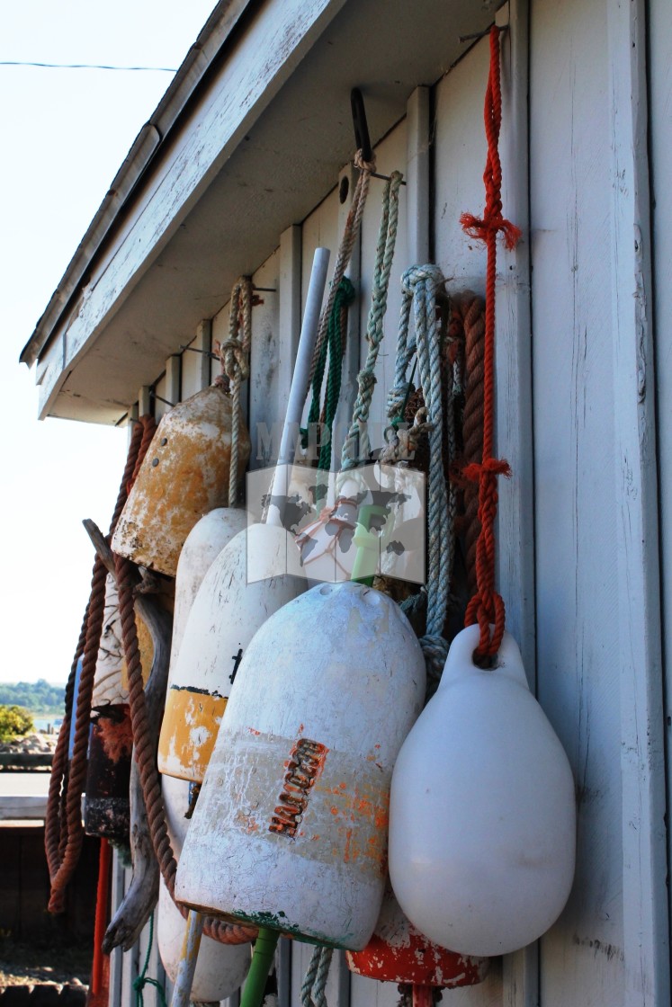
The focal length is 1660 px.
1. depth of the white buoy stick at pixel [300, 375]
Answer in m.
About 2.51 m
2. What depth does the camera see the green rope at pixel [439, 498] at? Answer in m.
About 2.12 m
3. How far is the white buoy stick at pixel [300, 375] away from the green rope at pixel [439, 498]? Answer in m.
About 0.48 m
